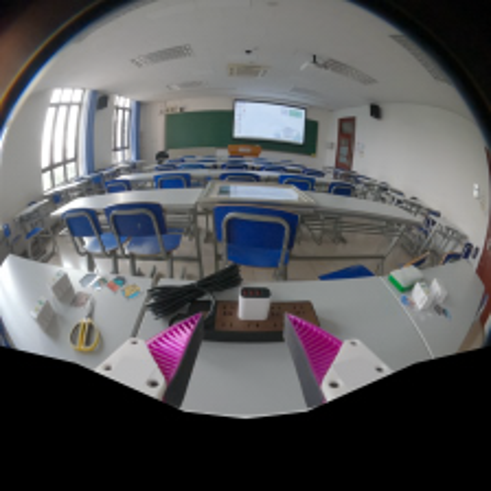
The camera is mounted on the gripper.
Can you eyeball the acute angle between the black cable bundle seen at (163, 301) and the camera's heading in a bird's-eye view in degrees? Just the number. 55
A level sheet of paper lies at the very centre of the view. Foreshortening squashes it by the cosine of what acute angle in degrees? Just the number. 60
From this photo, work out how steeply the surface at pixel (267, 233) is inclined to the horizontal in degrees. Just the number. 83
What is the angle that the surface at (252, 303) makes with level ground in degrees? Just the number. 84
